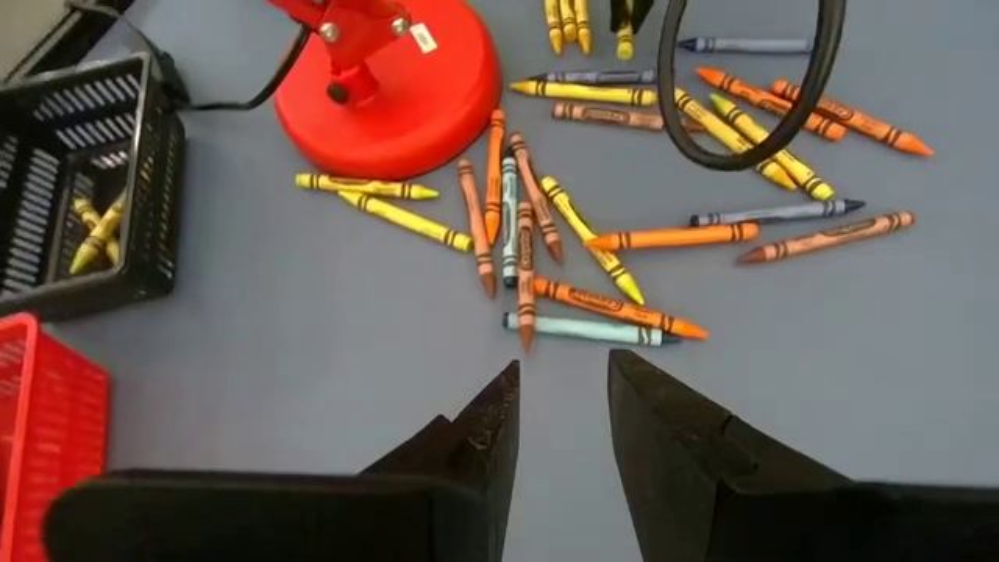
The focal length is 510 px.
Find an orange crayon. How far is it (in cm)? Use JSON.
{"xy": [584, 298], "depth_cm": 26.1}
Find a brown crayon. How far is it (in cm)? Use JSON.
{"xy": [879, 225], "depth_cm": 25.8}
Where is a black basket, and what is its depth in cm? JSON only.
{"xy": [91, 130], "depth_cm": 33.4}
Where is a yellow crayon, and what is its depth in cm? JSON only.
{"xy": [372, 205], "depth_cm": 29.9}
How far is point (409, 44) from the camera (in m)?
0.318
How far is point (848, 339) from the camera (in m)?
0.245
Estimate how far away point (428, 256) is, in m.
0.288
